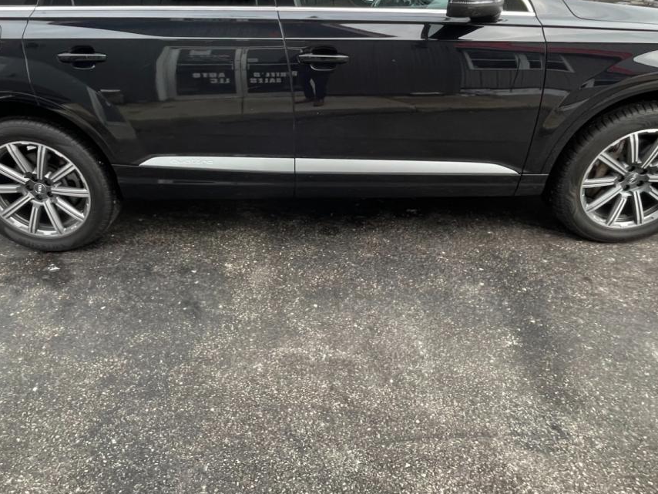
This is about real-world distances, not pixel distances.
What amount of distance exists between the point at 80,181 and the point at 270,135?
1.10 metres

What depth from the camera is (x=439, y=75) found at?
8.42 feet

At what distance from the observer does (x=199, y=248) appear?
3.12 metres

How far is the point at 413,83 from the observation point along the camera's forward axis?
8.47 feet

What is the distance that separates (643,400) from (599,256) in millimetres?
1039

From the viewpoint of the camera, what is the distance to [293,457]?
197 centimetres

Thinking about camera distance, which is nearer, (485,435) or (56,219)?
(485,435)

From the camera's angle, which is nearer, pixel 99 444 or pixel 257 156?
pixel 99 444

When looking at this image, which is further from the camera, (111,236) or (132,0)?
(111,236)

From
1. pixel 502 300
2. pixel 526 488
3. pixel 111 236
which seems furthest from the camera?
pixel 111 236

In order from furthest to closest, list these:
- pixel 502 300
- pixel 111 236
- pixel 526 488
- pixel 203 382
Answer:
pixel 111 236 → pixel 502 300 → pixel 203 382 → pixel 526 488

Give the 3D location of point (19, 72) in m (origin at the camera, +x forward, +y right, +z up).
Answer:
(2.51, -1.54, 0.87)

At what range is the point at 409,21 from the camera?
2.48 m

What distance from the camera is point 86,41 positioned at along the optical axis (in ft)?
8.05

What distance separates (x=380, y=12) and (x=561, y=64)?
3.03 ft

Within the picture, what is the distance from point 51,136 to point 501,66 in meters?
2.33

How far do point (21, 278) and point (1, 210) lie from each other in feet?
1.40

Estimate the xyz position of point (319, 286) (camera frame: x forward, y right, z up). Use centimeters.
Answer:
(281, -5, -19)

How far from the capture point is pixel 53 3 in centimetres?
245

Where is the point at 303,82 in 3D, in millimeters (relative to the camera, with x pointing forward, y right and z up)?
(2570, -125, 814)

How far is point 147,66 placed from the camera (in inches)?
98.5

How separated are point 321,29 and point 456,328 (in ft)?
5.04

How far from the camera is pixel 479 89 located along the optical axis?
2.61 metres
